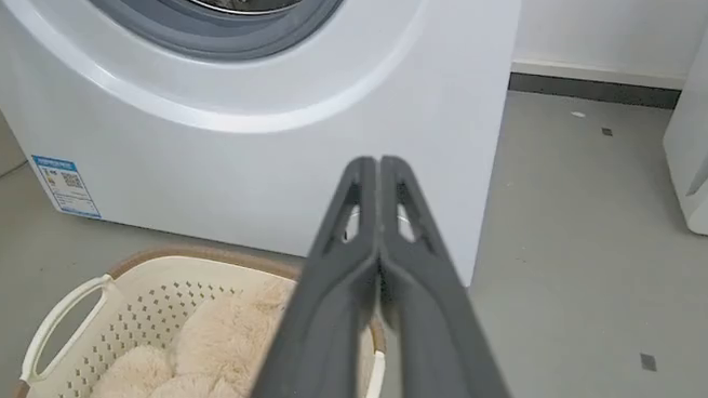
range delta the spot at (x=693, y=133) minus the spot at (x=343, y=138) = 18.5 centimeters
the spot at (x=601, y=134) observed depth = 91.6 centimeters
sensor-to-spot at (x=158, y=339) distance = 59.6 centimeters
